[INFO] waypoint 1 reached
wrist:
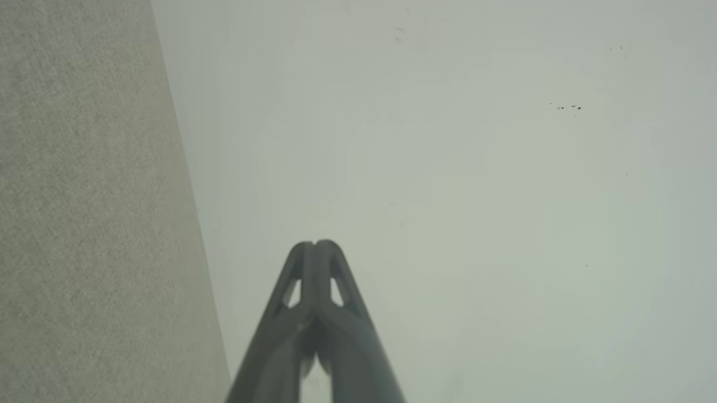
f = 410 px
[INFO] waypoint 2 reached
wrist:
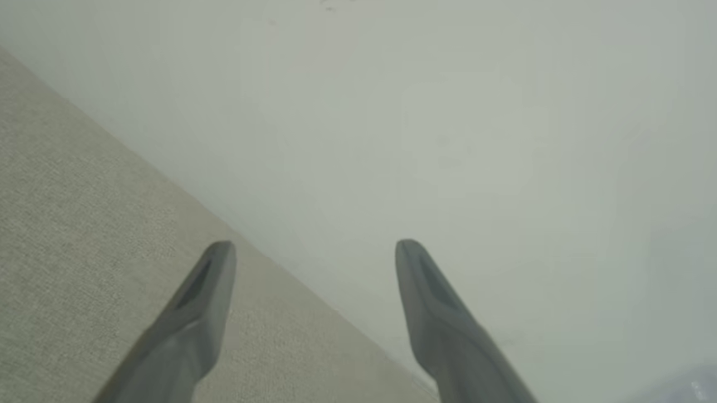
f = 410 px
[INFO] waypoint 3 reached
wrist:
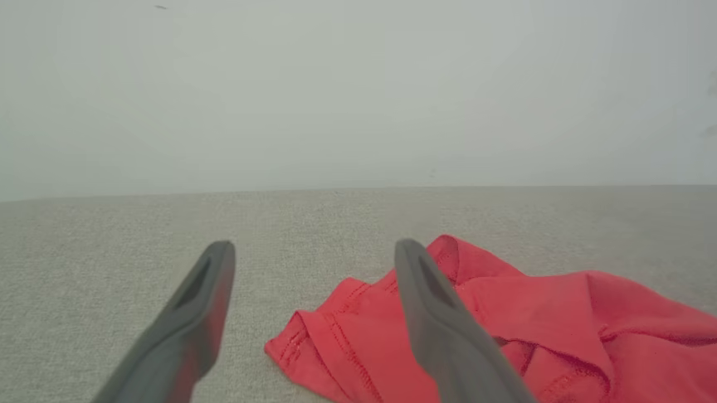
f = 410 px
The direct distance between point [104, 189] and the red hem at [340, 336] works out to 18.9 inches.
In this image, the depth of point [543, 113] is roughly 24.6 inches.
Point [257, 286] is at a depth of 11.2 inches.
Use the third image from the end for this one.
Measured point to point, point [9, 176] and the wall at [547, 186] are 27.2 inches apart.
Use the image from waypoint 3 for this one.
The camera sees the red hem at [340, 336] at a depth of 9.0 inches.
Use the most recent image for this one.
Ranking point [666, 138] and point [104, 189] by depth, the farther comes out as point [666, 138].
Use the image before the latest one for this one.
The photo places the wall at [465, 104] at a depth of 24.5 inches.
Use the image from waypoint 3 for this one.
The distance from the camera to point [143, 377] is 2.4 inches.
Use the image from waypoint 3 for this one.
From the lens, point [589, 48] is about 23.2 inches away.
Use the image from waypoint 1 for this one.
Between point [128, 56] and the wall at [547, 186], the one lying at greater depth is the wall at [547, 186].
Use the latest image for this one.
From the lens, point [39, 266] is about 11.2 inches away.
